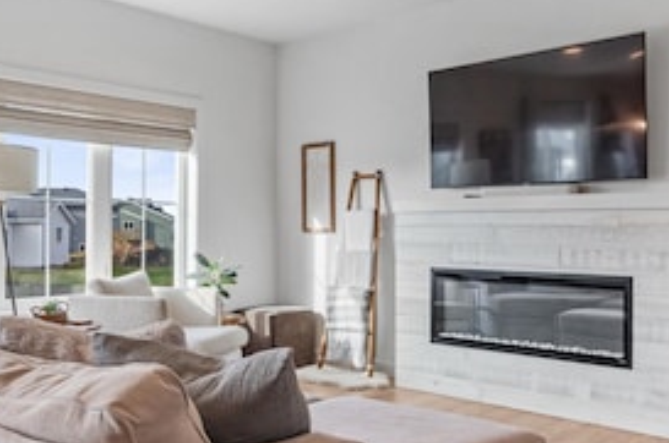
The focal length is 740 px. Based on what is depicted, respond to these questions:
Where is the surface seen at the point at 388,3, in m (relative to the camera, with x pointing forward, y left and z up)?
(5.10, -0.37, 1.50)

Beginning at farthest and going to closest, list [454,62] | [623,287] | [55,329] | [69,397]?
[454,62], [623,287], [55,329], [69,397]

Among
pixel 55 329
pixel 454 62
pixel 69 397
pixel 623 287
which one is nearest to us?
pixel 69 397

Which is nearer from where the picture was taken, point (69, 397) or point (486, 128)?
point (69, 397)

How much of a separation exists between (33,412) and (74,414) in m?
0.11

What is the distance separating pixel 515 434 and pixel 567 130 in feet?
8.12

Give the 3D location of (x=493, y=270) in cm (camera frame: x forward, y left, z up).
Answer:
(470, -100, -31)

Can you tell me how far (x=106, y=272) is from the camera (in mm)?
5089

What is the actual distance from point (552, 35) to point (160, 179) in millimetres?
2904

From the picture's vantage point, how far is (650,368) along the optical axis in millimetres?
4027

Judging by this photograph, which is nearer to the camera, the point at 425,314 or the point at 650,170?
the point at 650,170

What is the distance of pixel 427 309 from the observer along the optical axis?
16.5ft

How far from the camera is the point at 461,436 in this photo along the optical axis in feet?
7.40

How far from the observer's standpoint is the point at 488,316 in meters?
4.77

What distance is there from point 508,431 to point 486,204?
97.7 inches

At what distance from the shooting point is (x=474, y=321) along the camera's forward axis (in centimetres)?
484

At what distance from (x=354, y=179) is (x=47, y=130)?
2.20m

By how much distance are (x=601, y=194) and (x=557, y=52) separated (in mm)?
879

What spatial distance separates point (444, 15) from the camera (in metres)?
5.11

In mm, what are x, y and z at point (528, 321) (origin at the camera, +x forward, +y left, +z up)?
(4600, -1196, -627)

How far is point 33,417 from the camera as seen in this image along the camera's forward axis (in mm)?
1345

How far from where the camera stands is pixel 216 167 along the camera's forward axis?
5710mm

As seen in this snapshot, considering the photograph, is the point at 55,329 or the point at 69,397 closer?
the point at 69,397
